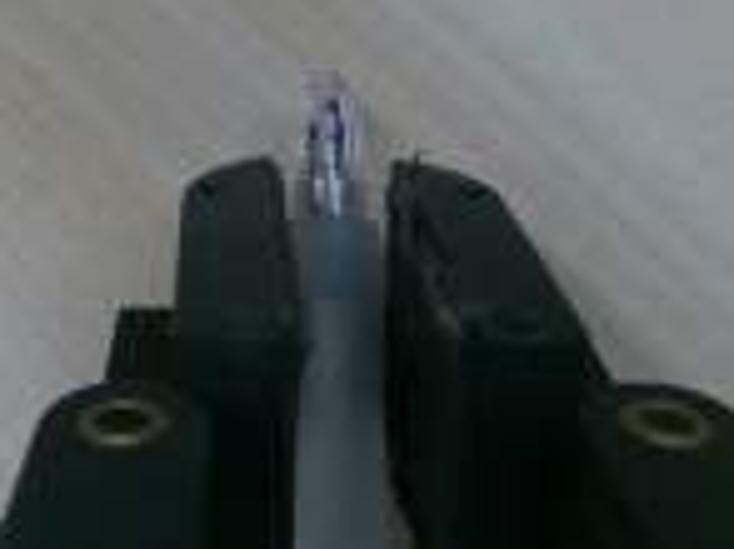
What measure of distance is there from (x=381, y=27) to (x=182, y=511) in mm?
75

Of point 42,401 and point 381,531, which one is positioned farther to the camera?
point 42,401

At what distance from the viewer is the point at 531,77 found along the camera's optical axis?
0.403 feet

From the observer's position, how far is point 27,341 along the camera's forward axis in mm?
114

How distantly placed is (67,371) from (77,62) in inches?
1.40

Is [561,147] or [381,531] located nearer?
[381,531]

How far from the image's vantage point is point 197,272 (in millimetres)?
80

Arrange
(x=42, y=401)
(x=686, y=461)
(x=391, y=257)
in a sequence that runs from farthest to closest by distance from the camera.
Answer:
(x=42, y=401), (x=391, y=257), (x=686, y=461)

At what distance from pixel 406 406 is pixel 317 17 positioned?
0.06m

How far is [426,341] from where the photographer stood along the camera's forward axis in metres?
0.08

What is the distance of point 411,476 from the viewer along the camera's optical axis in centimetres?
8.5

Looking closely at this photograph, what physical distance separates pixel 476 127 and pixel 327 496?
51mm

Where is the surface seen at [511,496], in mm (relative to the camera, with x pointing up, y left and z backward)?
(-15, -9, -77)

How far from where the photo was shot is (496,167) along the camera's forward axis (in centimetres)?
12.1

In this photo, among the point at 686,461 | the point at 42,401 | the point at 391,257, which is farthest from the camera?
the point at 42,401

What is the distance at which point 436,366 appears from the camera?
0.259ft

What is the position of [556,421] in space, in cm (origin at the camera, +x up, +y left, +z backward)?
(-1.0, -1.2, -7.5)

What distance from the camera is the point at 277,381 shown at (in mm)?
74

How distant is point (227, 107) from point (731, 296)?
57 millimetres

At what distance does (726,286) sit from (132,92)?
68 millimetres

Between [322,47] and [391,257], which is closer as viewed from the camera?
[391,257]

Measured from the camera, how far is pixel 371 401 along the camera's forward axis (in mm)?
91

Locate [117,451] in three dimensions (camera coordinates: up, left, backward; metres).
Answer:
(-0.011, 0.015, -0.067)
